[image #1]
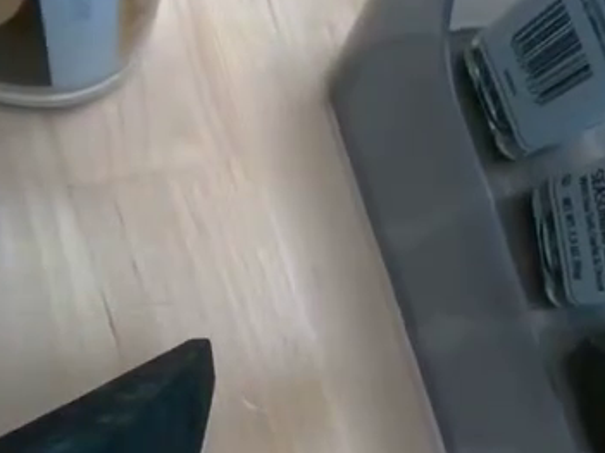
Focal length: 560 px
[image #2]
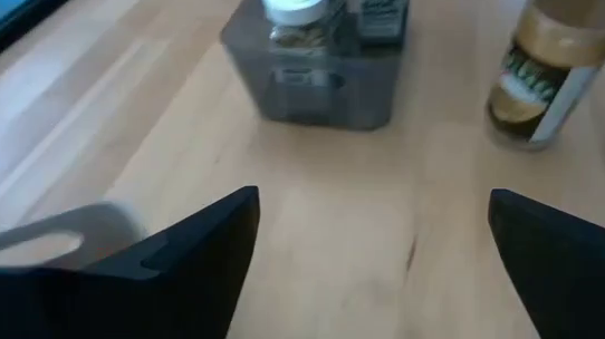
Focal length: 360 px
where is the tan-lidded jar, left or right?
Right.

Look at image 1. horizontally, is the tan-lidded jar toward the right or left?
Left.

